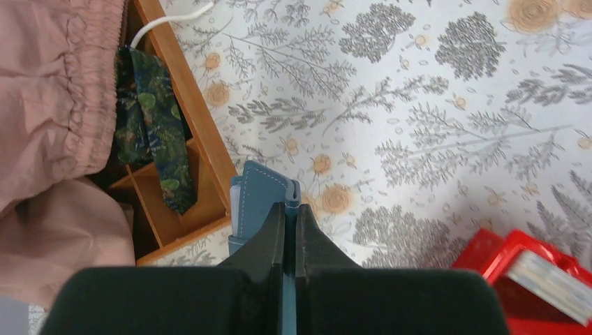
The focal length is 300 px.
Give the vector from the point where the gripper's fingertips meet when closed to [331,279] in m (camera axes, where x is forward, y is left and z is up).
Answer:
(-0.116, -0.006, 0.007)

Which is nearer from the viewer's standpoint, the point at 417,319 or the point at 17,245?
the point at 417,319

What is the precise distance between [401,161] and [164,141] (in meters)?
0.230

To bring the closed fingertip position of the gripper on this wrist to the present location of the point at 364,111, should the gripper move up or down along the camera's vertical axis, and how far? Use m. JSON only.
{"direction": "up", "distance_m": 0.079}

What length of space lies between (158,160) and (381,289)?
29.4 centimetres

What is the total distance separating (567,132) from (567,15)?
104 millimetres

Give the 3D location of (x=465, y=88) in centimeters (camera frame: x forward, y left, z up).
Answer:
(28.3, -16.0, 7.8)

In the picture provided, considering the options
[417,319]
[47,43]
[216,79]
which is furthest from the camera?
[216,79]

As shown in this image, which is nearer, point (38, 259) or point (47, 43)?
point (38, 259)

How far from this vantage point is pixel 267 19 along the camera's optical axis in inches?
12.90

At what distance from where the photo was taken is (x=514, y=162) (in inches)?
10.75

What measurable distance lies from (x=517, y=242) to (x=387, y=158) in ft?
0.422

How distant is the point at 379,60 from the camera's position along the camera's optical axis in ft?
0.987

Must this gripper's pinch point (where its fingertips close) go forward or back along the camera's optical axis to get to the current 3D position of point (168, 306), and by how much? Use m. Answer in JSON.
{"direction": "back", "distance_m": 0.119}

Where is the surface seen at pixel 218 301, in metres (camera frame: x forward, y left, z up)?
(0.031, 0.008, -0.014)

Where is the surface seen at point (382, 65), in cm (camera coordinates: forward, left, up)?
(30.0, -8.5, 10.6)

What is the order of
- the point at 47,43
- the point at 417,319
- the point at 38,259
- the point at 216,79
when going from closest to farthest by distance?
the point at 417,319 → the point at 38,259 → the point at 47,43 → the point at 216,79

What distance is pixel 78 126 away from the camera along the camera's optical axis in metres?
0.248

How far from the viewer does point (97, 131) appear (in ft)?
0.856

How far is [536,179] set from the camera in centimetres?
26.9

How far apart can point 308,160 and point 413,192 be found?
0.109 m

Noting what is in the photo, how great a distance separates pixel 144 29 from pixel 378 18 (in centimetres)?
23.7

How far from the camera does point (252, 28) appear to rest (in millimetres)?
332

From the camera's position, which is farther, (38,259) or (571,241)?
(571,241)

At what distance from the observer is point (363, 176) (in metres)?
0.303

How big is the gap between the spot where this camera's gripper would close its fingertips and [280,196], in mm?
12

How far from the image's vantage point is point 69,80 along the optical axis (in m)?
0.253
